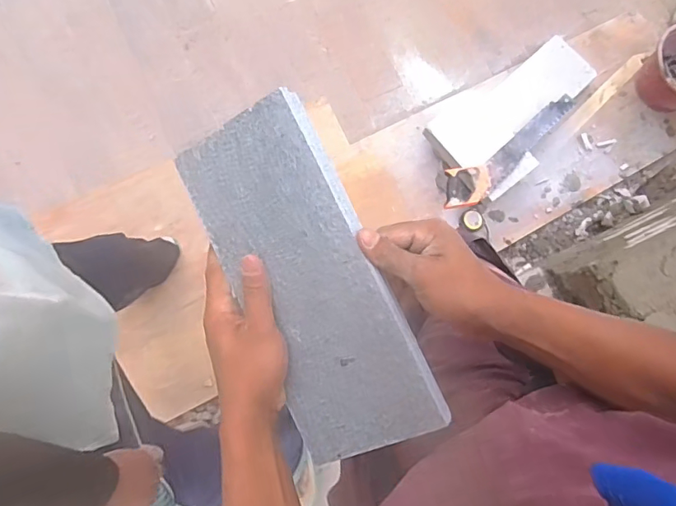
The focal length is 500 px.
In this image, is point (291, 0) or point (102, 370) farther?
point (291, 0)

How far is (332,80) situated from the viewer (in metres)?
1.605

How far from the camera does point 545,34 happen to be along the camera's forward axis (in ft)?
5.437

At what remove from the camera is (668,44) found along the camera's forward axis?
1.510m

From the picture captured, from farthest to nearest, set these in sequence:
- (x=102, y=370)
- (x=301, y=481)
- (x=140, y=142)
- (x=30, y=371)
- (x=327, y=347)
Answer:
1. (x=140, y=142)
2. (x=301, y=481)
3. (x=102, y=370)
4. (x=30, y=371)
5. (x=327, y=347)

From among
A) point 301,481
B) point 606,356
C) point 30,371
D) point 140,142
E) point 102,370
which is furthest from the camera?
point 140,142

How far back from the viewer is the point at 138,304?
142.8 cm

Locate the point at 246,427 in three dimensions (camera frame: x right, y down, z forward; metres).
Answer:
(-0.068, 0.132, 0.422)

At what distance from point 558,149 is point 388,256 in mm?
1343

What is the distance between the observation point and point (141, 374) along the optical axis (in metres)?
1.428

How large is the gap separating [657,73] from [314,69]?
115.8 cm

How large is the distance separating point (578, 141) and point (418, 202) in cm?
57.1

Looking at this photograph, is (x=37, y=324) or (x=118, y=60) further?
(x=118, y=60)

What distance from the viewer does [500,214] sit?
4.889 feet

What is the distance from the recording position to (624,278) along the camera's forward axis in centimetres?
97.8

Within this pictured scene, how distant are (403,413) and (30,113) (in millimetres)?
1612

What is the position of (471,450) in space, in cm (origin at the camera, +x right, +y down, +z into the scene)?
(10.3, 14.7, 39.6)

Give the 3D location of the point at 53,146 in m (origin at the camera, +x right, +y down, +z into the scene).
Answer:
(-0.842, -0.330, 1.572)

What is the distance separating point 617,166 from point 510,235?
1.428 feet

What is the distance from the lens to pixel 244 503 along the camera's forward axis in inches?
16.24

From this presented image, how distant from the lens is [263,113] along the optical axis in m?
0.416

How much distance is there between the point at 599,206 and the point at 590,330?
136.2 cm

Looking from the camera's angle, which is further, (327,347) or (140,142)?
(140,142)
